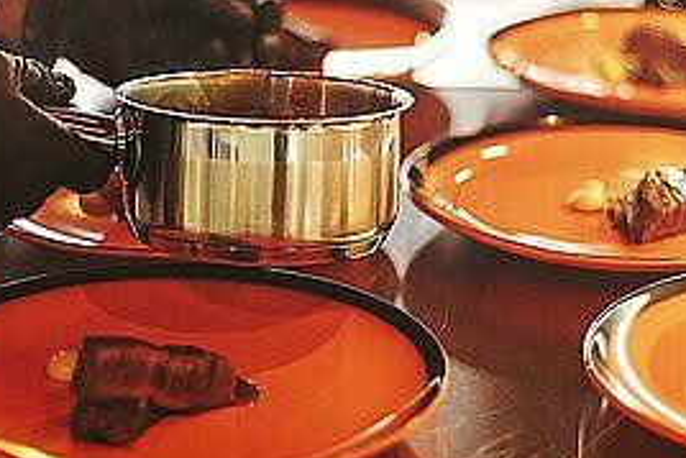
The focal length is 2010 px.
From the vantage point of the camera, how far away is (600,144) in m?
1.56

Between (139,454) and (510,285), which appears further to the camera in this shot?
(510,285)

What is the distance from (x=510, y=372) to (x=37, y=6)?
80 centimetres

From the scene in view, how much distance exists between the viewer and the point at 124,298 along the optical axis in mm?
1238

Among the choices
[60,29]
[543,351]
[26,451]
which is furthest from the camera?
[60,29]

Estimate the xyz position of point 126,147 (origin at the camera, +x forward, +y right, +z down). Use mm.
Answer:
(1151, -124, -47)

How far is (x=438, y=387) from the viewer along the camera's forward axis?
1.05 metres

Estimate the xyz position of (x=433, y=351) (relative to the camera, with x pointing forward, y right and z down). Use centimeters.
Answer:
(110, 5, 7)

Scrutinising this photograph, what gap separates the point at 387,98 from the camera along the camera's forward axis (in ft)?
4.00

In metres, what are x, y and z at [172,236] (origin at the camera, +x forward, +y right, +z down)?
(1.13, -0.10, 0.00)

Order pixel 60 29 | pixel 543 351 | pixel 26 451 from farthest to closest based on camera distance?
1. pixel 60 29
2. pixel 543 351
3. pixel 26 451

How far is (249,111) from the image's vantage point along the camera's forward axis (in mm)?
1285

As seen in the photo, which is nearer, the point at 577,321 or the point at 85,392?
the point at 85,392

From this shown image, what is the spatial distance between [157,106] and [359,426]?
11.3 inches

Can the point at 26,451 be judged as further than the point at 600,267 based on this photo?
No

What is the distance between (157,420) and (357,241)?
180 millimetres

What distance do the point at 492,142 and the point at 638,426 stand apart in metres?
0.49

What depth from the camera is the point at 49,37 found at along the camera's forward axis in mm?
1803

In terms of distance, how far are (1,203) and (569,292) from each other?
363 mm

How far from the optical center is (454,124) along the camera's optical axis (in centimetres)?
169

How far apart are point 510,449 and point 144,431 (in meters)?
0.19

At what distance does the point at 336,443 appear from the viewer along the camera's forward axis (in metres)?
1.01

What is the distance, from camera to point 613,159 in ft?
5.02
